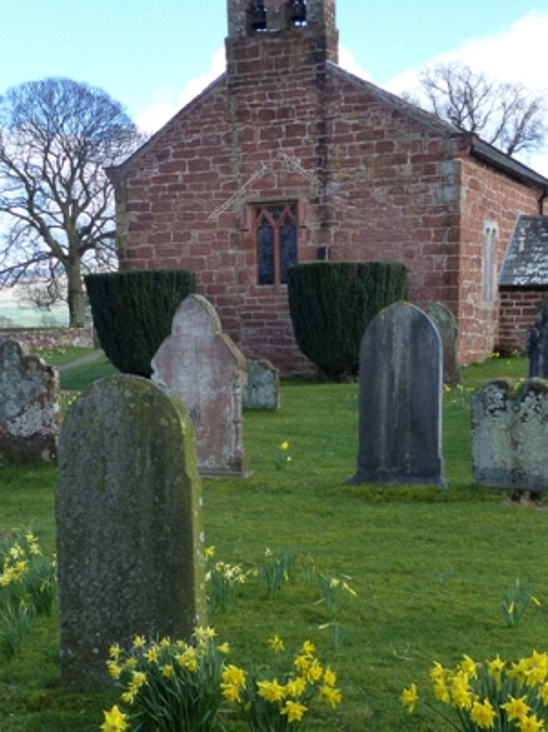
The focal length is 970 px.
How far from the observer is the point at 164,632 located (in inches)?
169

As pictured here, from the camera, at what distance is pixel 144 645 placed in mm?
3963

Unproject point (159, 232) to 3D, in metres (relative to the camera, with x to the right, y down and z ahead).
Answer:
(-2.61, -2.98, 22.59)

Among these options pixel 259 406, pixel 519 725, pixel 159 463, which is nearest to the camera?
pixel 519 725

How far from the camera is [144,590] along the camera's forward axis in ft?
14.2

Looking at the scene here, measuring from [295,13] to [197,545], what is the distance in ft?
62.6

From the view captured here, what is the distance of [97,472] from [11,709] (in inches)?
45.1

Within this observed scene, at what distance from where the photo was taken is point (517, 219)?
25655 mm

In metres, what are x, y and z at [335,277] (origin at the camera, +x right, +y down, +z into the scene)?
(1.23, -1.72, 19.86)

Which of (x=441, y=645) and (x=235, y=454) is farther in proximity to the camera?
(x=235, y=454)

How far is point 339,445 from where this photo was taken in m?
12.8

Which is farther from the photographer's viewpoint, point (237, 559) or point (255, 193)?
point (255, 193)

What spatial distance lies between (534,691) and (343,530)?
4.43 meters

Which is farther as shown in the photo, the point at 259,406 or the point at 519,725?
the point at 259,406

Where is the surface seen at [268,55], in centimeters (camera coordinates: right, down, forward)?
(-13, -644, 2155)

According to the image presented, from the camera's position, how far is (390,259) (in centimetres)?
2112

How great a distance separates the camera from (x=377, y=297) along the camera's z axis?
783 inches

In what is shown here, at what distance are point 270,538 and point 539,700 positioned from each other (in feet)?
14.1

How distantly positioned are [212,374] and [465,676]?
7.26m

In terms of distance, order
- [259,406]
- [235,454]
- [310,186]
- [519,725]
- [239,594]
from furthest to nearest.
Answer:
[310,186] > [259,406] > [235,454] > [239,594] > [519,725]

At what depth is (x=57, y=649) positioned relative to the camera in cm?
505

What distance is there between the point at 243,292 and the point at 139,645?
1830 cm

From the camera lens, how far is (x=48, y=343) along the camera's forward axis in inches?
1453
